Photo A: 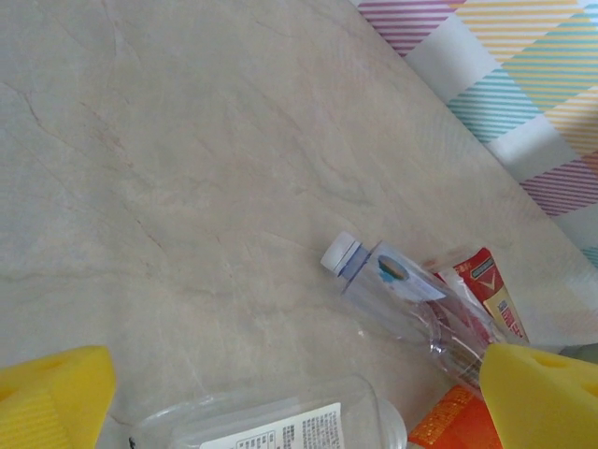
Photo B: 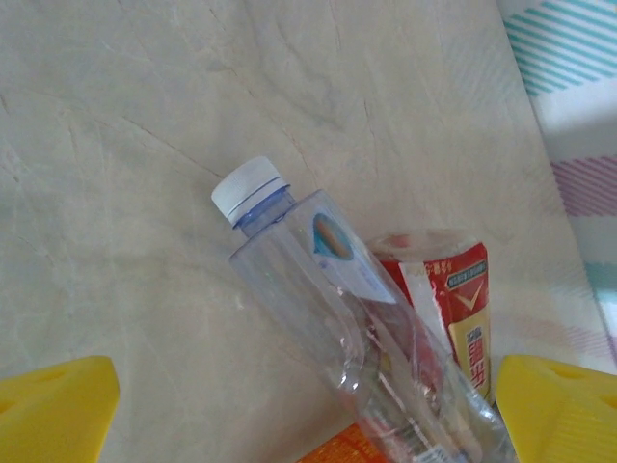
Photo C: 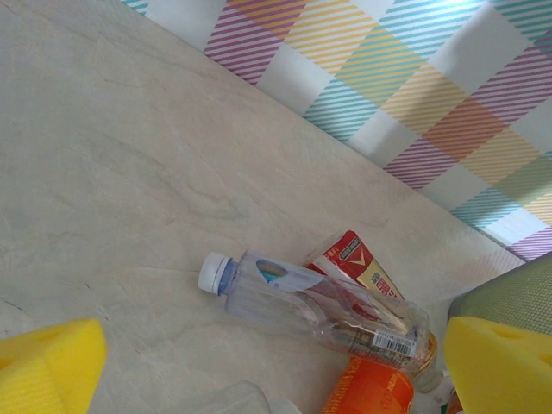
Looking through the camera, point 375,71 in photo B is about 0.251 meters away.
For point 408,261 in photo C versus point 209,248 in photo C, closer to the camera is point 209,248 in photo C.
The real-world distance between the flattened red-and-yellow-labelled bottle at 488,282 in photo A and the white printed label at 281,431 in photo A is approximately 0.213 meters.
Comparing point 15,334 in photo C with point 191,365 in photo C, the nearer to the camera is point 15,334 in photo C.
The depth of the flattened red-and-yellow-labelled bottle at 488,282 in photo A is 0.305 meters.
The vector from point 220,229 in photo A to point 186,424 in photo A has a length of 0.126 meters.
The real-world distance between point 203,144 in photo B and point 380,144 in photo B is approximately 0.125 meters.
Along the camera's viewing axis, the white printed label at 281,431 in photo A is 0.191 meters out.
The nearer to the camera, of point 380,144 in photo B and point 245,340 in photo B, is point 245,340 in photo B.
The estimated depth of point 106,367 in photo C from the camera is 0.223 meters.
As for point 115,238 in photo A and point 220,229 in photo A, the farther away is point 220,229 in photo A.
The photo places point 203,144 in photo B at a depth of 0.182 meters.
